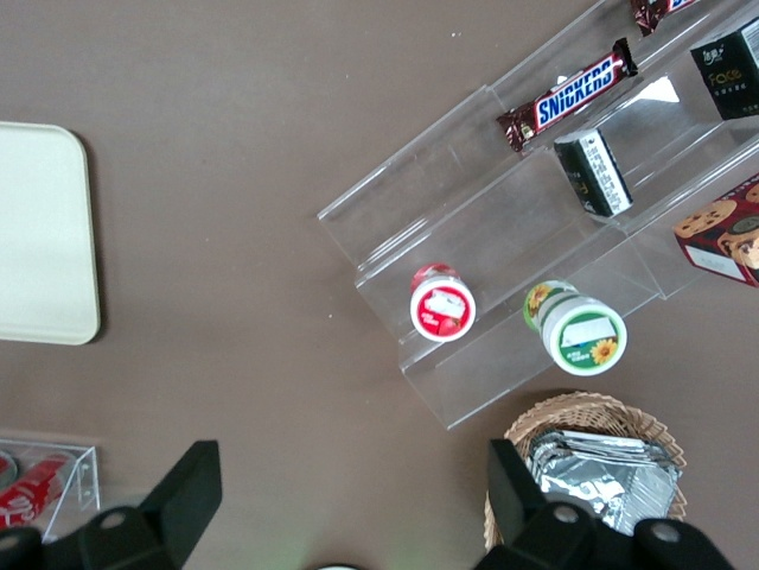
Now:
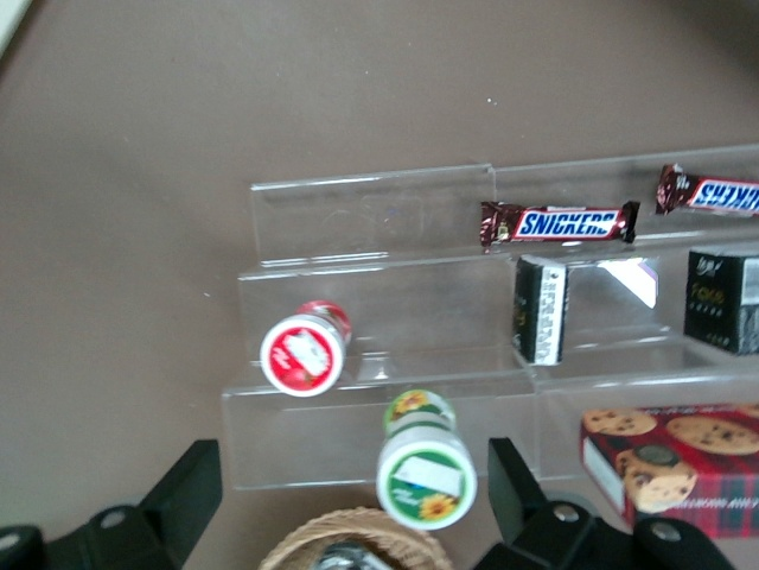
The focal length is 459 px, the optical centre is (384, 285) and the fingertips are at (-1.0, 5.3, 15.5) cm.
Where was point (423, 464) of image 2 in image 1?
[577, 326]
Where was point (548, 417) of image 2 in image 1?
[646, 248]
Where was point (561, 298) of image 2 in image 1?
[606, 154]
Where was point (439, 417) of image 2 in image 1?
[566, 292]
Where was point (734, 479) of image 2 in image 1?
out of view
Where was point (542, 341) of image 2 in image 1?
[610, 195]
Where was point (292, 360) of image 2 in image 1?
[437, 316]
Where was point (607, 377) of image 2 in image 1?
[678, 190]
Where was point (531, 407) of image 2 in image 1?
[630, 249]
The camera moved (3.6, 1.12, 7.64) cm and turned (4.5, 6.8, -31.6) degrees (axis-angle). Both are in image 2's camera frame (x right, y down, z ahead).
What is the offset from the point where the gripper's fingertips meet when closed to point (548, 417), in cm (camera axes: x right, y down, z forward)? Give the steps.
In image 1: (646, 248)
Lens distortion: small
Corrected for the turn = (646, 248) rotated by (-4.5, -6.8, 31.6) degrees = (555, 405)
Disparity in y = 405 - 417 = -12 px
Pixels from centre = 405 - 285 = 120 px
Depth = (focal length * move down - pixels from centre * move ahead) / disparity = (459 * 1.12 - 120 * 7.64) / (-12) = (514.08 - 916.8) / (-12) = -402.72 / (-12) = 33.6 cm
Right of the camera = (x - centre x) * depth / focal length = (548 - 384) * 33.6 / 459 = 12.0 cm
Down from the camera = (y - centre y) * depth / focal length = (417 - 285) * 33.6 / 459 = 9.7 cm
Offset = (right, down, depth) - fingertips = (12.0, 9.7, 33.6) - (-1.0, 5.3, 15.5) = (13.0, 4.4, 18.1) cm
If I closed now, would that point be between the fingertips? no
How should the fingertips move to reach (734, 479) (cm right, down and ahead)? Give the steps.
In image 1: out of view, so can't triangulate
Estimated depth ≈ 24.7 cm
Right of the camera ≈ 19.1 cm
Down from the camera ≈ 10.6 cm
Offset = (right, down, depth) - fingertips = (19.1, 10.6, 24.7) - (-1.0, 5.3, 15.5) = (20.1, 5.3, 9.2) cm
If I closed now, would that point be between the fingertips? no
